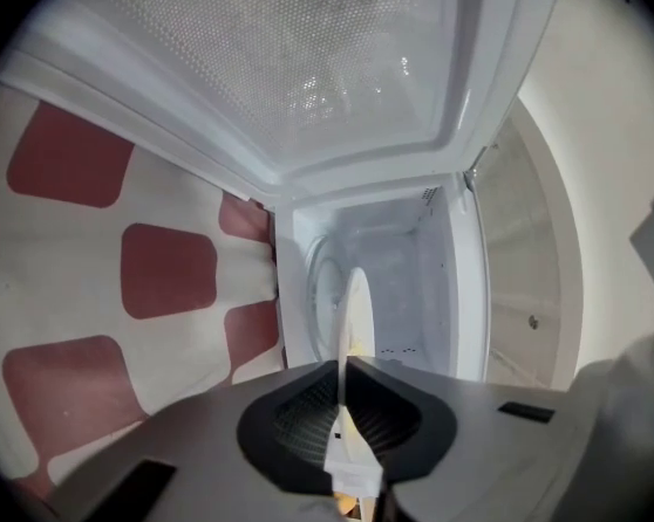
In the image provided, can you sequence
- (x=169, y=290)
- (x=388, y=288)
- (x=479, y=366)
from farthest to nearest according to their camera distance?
(x=388, y=288) → (x=479, y=366) → (x=169, y=290)

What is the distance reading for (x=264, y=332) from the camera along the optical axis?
0.199 m

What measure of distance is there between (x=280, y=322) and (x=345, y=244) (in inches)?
10.44

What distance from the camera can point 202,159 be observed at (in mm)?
117

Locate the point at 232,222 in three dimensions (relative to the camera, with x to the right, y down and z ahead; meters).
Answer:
(-0.098, -0.041, 0.173)

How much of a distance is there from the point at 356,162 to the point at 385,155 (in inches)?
0.97

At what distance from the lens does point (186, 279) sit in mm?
121

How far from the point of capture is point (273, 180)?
0.164 m

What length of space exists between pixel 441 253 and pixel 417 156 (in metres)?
0.185

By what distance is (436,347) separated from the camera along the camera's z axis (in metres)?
0.290

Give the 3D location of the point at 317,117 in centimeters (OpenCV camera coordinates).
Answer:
(-0.7, -9.5, 10.0)

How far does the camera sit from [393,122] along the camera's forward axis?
10.1 cm

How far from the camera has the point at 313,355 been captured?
0.654ft

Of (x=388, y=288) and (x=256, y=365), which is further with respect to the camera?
(x=388, y=288)

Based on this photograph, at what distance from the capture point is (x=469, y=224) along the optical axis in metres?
0.149

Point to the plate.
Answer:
(355,309)

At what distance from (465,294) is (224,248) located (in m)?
0.242

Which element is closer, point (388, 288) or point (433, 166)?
point (433, 166)
